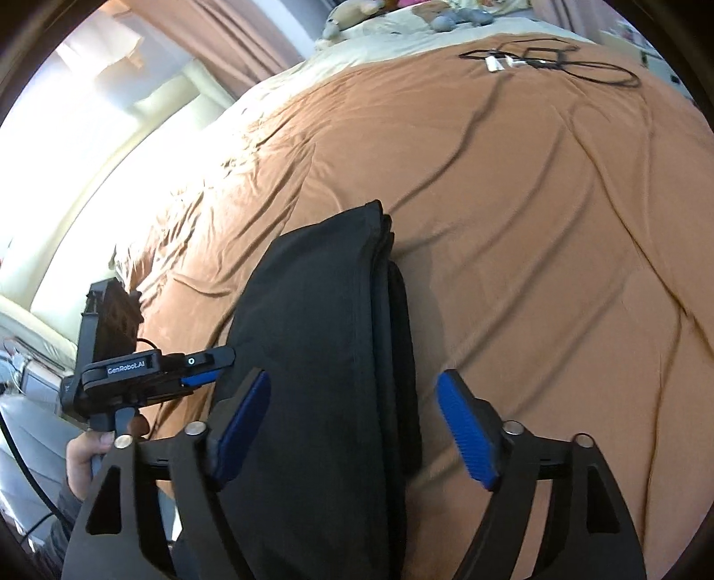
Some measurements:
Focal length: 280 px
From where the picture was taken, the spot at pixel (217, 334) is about 33.6 centimeters away.
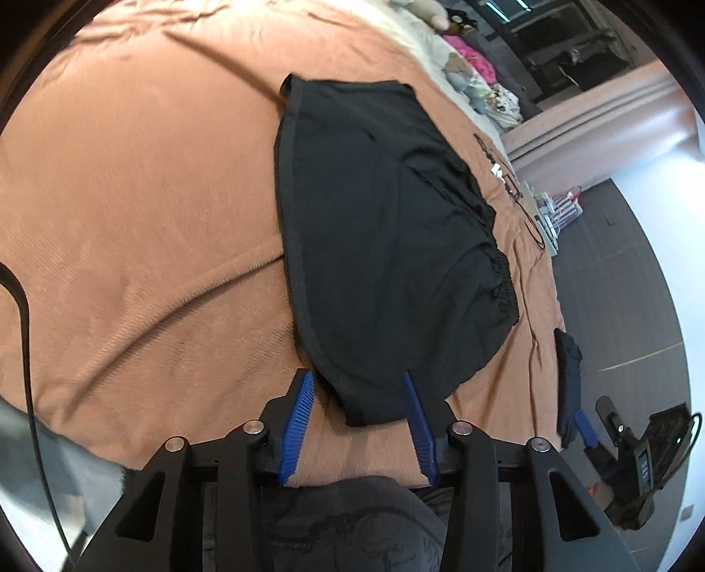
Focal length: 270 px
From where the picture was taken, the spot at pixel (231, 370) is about 12.4 centimeters away.
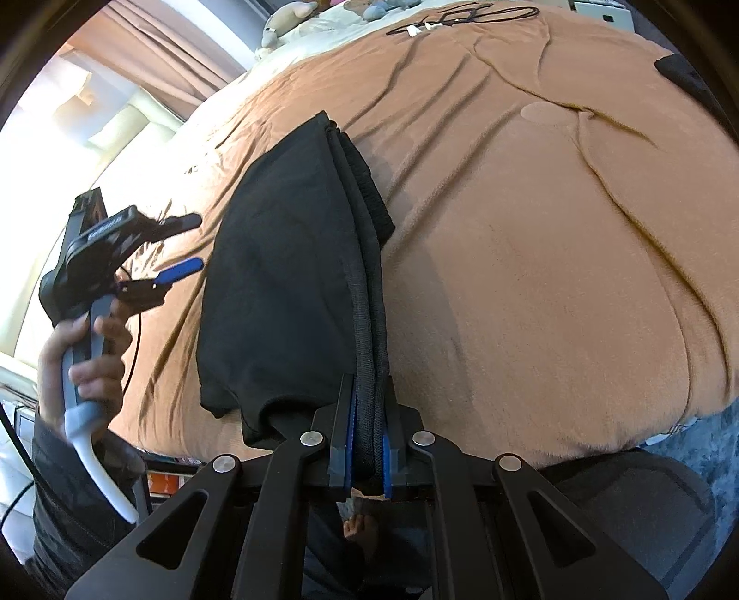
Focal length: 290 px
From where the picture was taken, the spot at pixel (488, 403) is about 12.6 centimeters away.
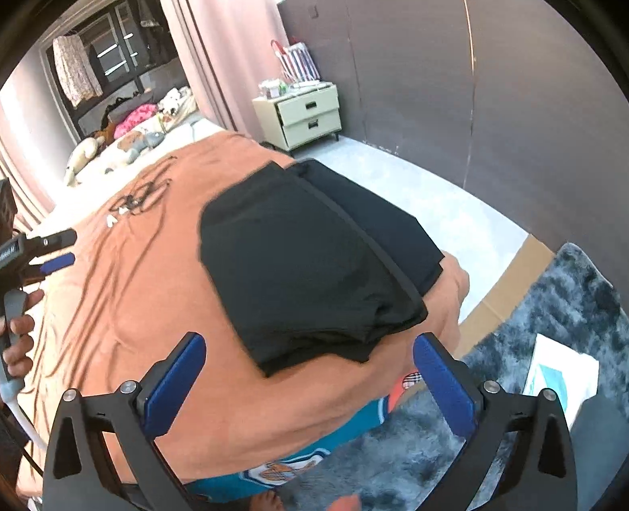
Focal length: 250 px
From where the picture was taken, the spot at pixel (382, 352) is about 26.0 centimeters away.
